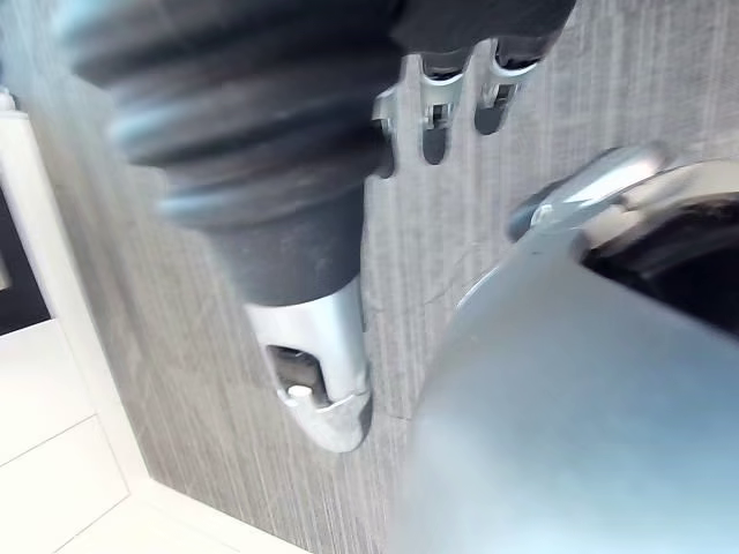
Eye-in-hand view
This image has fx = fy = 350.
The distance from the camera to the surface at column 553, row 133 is 50.3 centimeters.
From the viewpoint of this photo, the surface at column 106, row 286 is 111.1 centimeters away.
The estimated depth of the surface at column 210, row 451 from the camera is 102.8 centimeters.
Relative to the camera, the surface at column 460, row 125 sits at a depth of 56.0 centimeters.
